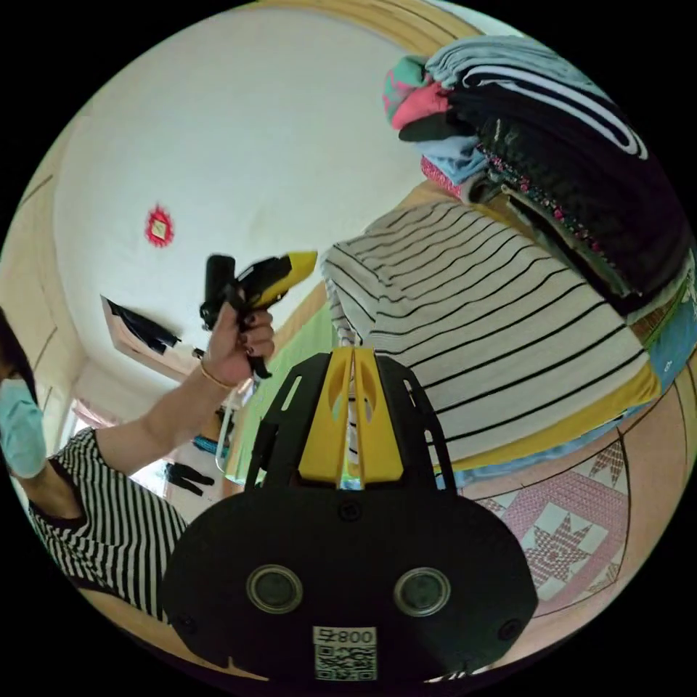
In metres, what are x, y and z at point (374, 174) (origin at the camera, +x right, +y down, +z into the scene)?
(0.095, -0.802, 0.695)

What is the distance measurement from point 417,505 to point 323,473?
3.1 cm

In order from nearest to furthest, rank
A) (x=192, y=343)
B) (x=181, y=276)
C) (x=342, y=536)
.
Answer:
(x=342, y=536) → (x=181, y=276) → (x=192, y=343)

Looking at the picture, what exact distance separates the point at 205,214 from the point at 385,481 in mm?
1277

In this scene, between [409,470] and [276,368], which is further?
[276,368]

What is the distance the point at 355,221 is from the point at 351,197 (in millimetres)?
120

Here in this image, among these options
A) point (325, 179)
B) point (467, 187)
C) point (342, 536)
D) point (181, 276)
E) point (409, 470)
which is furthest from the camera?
point (181, 276)

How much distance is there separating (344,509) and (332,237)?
111.7 centimetres

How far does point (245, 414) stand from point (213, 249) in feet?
3.557

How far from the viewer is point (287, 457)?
63 millimetres

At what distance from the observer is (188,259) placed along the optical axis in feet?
2.971

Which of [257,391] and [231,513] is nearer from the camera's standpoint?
[231,513]

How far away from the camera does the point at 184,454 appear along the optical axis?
2.244 meters

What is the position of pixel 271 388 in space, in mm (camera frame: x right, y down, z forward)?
(-446, 177, 1068)

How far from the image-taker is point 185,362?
1.757 m

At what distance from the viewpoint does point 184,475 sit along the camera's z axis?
2079 mm

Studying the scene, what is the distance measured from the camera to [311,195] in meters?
0.767

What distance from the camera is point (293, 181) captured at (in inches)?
27.59

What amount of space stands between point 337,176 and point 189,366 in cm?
223.9

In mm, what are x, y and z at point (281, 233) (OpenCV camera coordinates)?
(-369, -629, 909)

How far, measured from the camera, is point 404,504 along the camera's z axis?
0.046 metres

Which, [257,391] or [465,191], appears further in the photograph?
[257,391]

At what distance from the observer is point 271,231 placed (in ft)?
2.926
